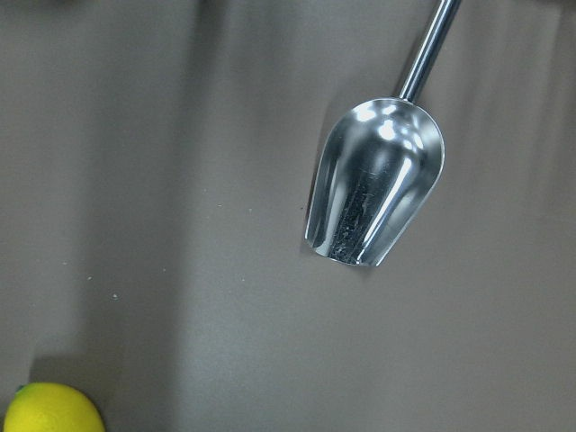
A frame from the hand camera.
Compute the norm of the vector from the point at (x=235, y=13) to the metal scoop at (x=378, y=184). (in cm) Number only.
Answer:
18.8
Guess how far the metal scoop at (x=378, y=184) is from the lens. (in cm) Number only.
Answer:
34.7
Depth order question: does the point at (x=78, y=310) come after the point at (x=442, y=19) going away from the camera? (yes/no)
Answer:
yes
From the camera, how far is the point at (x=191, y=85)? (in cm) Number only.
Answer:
35.5
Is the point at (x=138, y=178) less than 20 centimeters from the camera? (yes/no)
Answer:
no
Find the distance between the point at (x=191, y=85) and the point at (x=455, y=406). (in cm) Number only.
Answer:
39.1
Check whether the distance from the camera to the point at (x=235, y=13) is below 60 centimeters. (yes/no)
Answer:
yes
